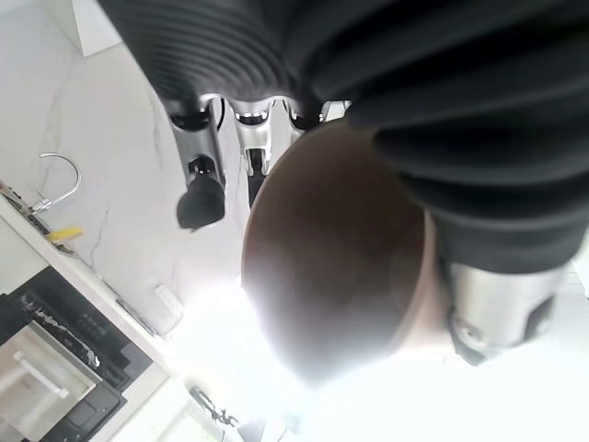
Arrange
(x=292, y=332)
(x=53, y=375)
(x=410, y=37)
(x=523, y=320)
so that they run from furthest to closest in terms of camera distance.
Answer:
(x=53, y=375)
(x=292, y=332)
(x=523, y=320)
(x=410, y=37)

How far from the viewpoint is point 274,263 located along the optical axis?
13.8 cm

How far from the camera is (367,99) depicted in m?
0.07

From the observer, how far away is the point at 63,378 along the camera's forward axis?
1.02 metres

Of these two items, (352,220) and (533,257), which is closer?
(533,257)

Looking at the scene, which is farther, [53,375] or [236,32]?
[53,375]

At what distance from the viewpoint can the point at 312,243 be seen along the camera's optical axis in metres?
0.15

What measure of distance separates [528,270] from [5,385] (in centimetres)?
145.0

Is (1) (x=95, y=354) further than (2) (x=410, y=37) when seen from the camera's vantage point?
Yes

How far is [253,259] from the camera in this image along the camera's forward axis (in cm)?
13.2

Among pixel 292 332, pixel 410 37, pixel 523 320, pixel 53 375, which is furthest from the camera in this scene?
pixel 53 375

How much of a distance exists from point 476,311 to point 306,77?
7.3cm

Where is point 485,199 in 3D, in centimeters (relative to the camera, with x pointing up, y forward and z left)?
(0.8, 6.1, -3.9)

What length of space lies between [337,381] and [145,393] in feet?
4.64

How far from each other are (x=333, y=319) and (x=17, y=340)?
132.4 cm

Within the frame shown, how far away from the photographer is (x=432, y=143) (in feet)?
0.21

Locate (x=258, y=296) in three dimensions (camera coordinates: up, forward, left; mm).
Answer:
(-25, 123, 18)

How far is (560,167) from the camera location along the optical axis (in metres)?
0.05

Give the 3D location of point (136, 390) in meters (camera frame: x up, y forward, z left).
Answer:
(-0.626, 1.187, 0.672)

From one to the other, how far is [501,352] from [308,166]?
93 mm

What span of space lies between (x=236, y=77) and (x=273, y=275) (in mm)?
82

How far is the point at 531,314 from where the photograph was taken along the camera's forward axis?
7.3 cm

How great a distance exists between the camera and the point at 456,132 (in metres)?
0.06
